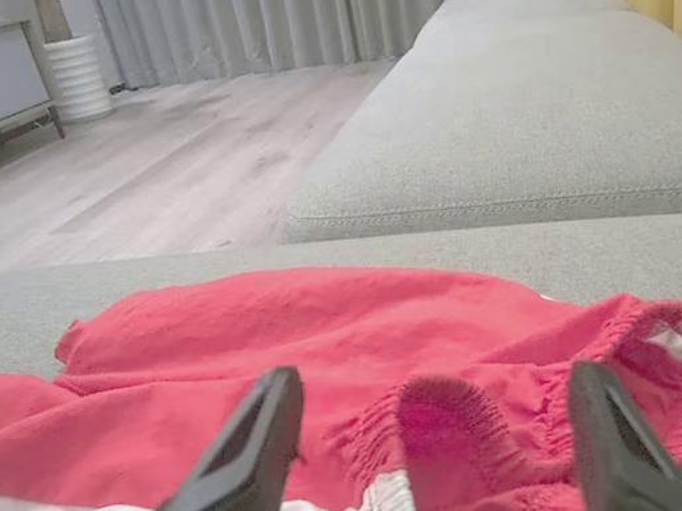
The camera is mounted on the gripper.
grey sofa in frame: yes
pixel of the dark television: not in the image
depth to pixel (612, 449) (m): 0.080
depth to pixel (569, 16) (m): 1.350
